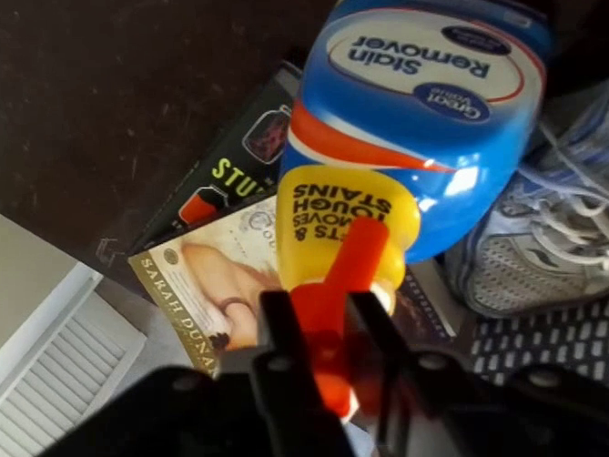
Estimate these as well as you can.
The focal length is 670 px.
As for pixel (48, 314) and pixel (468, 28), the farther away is pixel (48, 314).
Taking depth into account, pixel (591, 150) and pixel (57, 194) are 17 inches apart.
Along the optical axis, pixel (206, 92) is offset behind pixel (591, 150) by 6 inches.
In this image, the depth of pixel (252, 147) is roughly 18 inches.
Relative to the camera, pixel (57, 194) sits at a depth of 23 inches.
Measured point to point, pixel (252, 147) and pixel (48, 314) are 53 inches apart.
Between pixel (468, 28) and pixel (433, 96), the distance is 2 inches.
